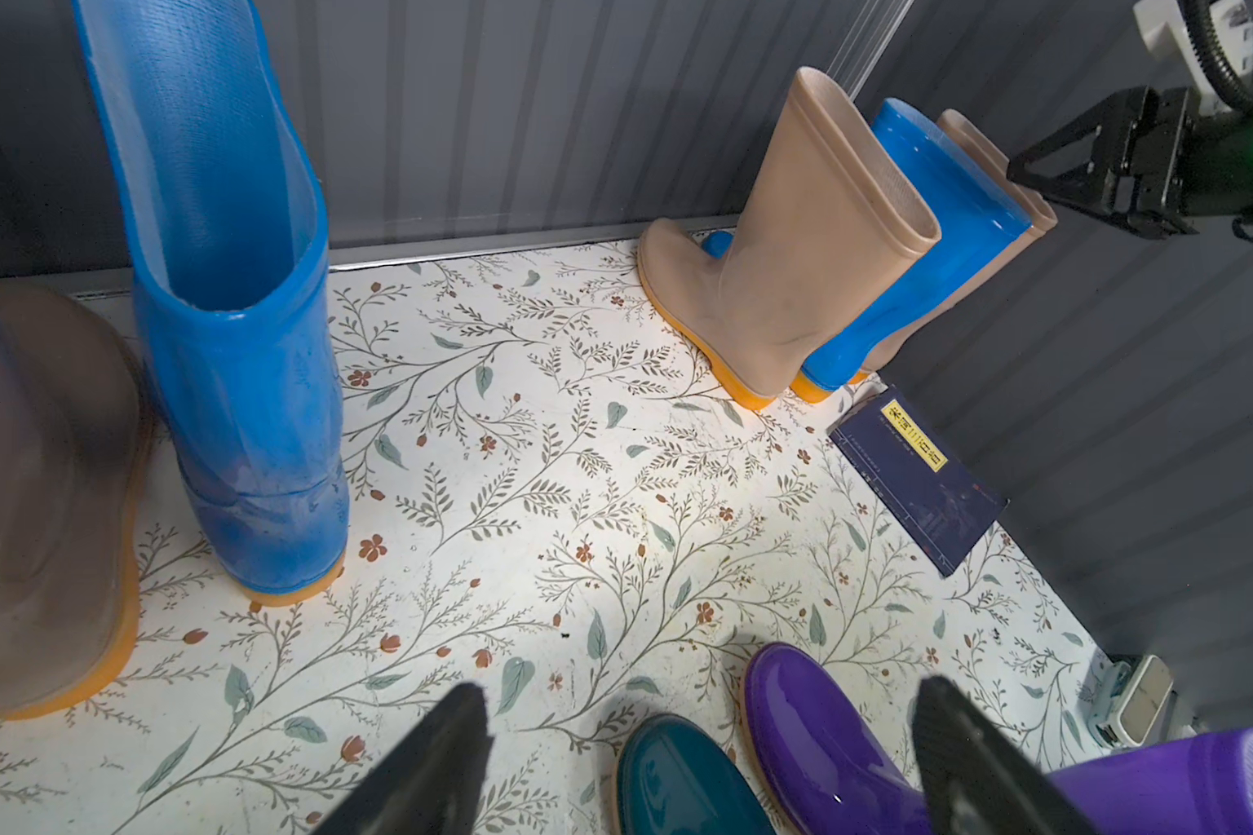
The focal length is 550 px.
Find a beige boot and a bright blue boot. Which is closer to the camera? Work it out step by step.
Beige boot: pixel (836, 227), depth ≈ 43.8 cm
Bright blue boot: pixel (270, 417), depth ≈ 17.6 cm
Comparison: 17.6 < 43.8
Answer: bright blue boot
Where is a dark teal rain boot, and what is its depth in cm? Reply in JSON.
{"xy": [694, 825], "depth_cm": 31.0}
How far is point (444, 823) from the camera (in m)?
0.080
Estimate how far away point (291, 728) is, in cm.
29.7
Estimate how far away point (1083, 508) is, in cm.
64.7
